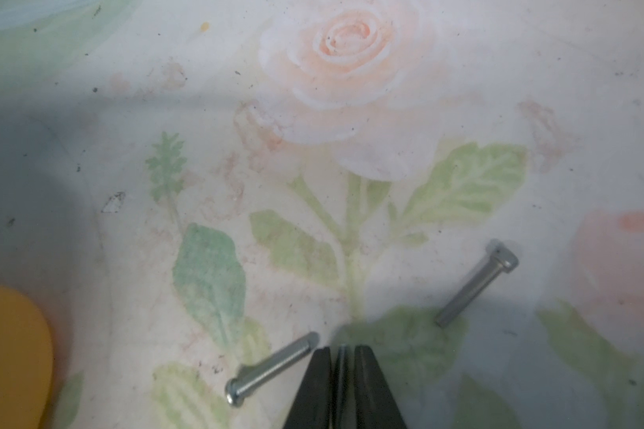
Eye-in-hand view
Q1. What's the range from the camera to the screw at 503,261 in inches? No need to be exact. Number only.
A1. 4

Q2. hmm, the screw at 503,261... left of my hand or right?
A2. right

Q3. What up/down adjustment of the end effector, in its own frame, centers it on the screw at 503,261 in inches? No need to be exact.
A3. 1 up

